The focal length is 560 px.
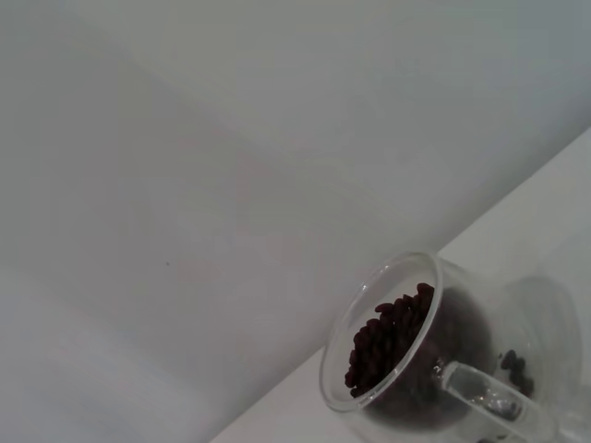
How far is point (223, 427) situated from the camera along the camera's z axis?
0.601 m

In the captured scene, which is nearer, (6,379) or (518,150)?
(518,150)

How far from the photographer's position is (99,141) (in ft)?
1.374

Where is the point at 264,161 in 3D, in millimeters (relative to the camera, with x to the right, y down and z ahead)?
(-28, -46, 425)

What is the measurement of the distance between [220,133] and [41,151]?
0.136 m

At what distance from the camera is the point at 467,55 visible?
1.242 feet

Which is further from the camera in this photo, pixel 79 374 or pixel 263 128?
pixel 79 374

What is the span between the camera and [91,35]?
37.8 centimetres

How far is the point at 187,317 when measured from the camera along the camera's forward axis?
0.512 m

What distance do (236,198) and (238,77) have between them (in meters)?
0.097

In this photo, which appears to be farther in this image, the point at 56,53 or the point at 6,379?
the point at 6,379

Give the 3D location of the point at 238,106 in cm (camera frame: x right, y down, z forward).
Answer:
(-4.5, -8.4, 40.2)

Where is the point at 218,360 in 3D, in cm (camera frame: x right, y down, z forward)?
(-8.1, 13.3, 54.2)

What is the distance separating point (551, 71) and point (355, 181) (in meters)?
0.154

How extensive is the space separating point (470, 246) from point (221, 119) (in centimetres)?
20.9

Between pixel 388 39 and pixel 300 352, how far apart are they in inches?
11.86

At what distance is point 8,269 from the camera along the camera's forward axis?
482mm

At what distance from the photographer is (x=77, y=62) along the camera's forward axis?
38.8 cm

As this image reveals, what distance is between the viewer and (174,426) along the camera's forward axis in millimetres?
598

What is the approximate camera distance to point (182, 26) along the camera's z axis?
0.373m

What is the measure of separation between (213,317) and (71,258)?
0.434 ft
